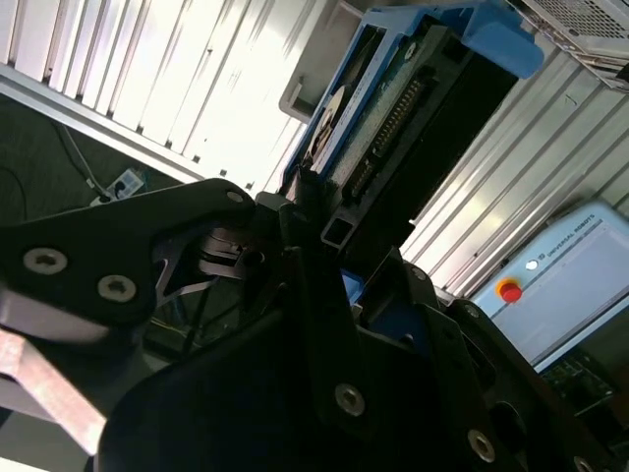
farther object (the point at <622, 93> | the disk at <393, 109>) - the point at <622, 93>
